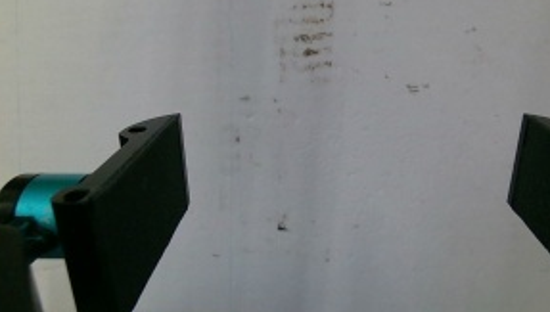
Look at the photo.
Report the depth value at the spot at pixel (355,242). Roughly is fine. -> Estimated at 315 millimeters.
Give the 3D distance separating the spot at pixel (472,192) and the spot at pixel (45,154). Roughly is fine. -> Approximately 339 millimeters.
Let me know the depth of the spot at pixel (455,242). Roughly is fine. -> Around 301 millimeters.
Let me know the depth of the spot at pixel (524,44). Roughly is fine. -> I'd estimate 278 millimeters.
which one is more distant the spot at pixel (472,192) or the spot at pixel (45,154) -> My answer is the spot at pixel (45,154).
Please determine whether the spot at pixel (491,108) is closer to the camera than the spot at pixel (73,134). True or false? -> True
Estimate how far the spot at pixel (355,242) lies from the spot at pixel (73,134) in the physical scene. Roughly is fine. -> Around 240 millimeters, point to point.
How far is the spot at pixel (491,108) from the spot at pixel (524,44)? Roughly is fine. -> Approximately 51 millimeters.
